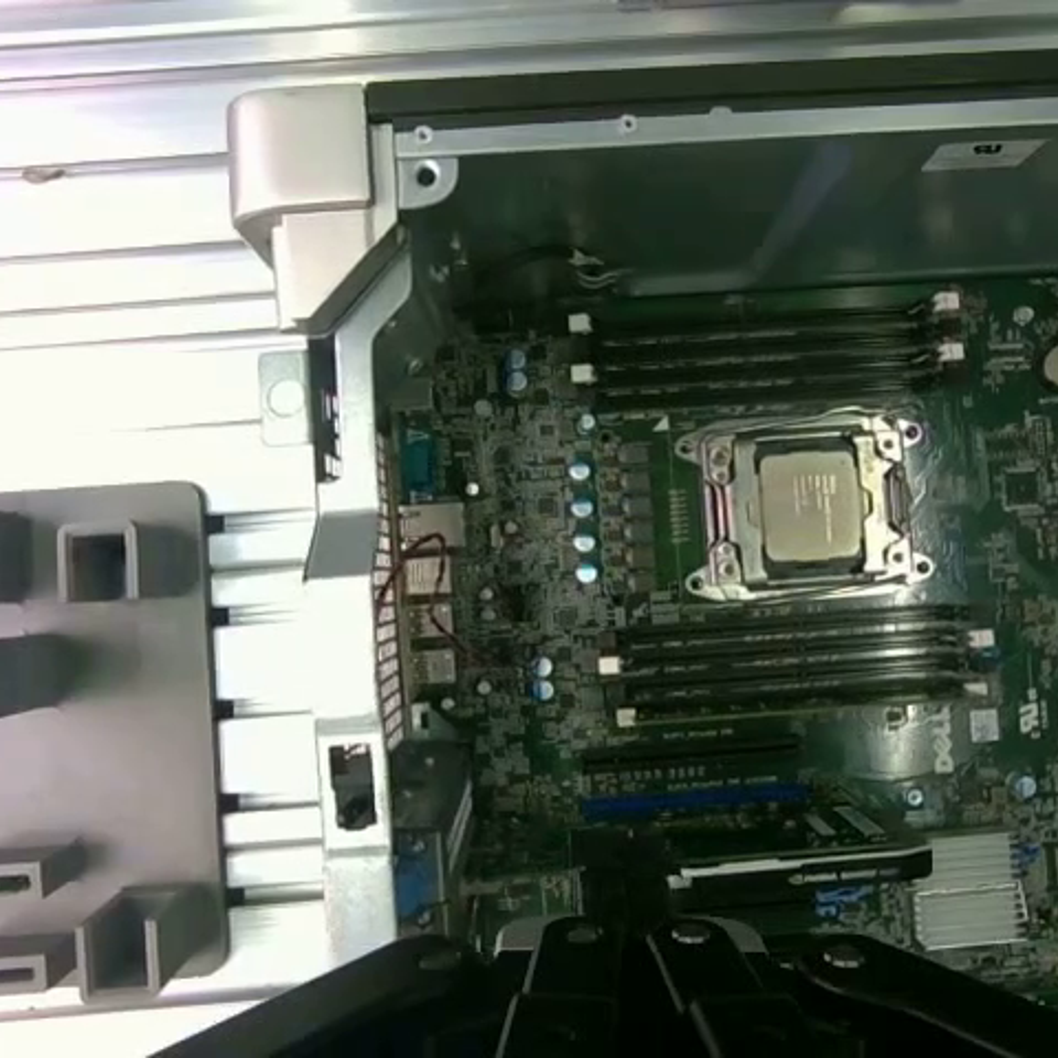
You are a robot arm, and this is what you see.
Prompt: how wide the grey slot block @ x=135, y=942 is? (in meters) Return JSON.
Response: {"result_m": 0.054}

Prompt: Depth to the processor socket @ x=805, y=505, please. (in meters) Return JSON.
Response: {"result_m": 0.353}

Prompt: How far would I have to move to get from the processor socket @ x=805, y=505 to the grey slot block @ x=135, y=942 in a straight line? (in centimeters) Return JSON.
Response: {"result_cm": 31.7}

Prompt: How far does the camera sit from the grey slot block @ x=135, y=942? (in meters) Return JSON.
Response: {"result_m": 0.339}

